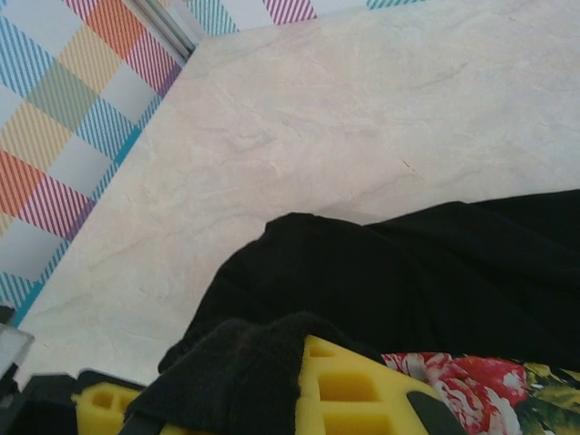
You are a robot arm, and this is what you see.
The point at (x=247, y=297) lies at a distance from the t-shirt located at (x=408, y=273) of about 14.7 cm.
The z-distance from the camera to the point at (x=476, y=170) is 33.2 cm.
In this image, the depth of the t-shirt located at (x=408, y=273) is roughly 29.0 cm.
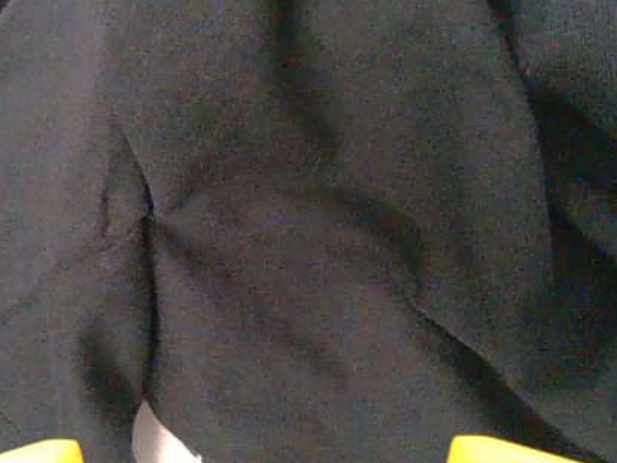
The point at (x=8, y=276) lies at a distance from the black t-shirt located at (x=306, y=186) of about 9.5 cm.
The z-distance from the camera to the point at (x=18, y=30) is 17.9 cm.
In this image, the depth of the black t-shirt located at (x=306, y=186) is roughly 17.2 cm.
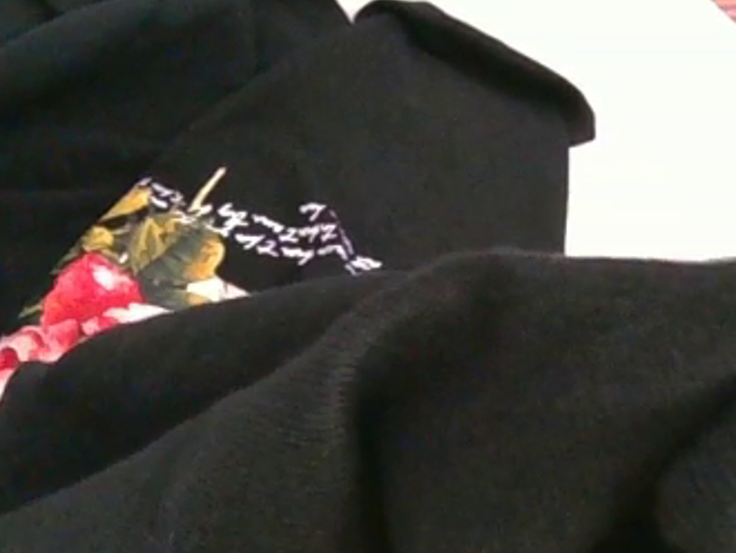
The point at (x=424, y=56) lies at a distance from the point at (x=68, y=195) of about 18.7 cm.
The z-distance from the camera to the point at (x=647, y=393) is 6.4 cm.
In this image, the depth of the point at (x=656, y=152) is roughly 49.0 cm.
